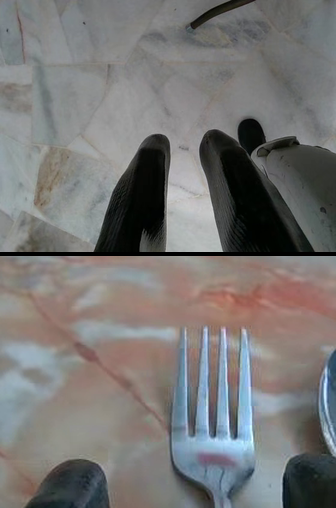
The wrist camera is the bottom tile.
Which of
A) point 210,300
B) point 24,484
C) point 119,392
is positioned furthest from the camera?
point 210,300

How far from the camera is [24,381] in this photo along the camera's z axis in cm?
16.0

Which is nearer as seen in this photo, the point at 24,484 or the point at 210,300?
the point at 24,484

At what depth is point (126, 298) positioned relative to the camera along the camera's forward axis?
0.201m

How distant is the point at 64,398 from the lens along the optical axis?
0.507 feet

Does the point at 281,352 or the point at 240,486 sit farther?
the point at 281,352

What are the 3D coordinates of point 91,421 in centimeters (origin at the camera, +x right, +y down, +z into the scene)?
(-2.3, 1.2, 14.7)

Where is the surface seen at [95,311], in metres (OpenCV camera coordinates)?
(-0.028, -0.027, 0.193)

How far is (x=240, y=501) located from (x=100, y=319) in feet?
0.313

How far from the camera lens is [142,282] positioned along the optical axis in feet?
0.692

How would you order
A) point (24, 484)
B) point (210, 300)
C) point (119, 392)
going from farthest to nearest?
1. point (210, 300)
2. point (119, 392)
3. point (24, 484)

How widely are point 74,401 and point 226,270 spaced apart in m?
0.105

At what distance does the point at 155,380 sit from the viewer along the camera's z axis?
0.534 ft

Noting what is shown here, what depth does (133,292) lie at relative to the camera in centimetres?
20.5

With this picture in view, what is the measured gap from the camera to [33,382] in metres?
0.159

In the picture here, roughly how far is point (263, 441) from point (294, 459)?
0.094 ft

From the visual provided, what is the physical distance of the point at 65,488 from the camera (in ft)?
0.279

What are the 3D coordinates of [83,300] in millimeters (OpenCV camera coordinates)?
(-34, -32, 198)

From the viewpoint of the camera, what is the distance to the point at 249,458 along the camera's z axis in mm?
135

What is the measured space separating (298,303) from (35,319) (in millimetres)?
105

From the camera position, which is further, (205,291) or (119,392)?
(205,291)

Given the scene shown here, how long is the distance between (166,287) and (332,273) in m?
0.077

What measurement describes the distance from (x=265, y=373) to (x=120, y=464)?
63 millimetres
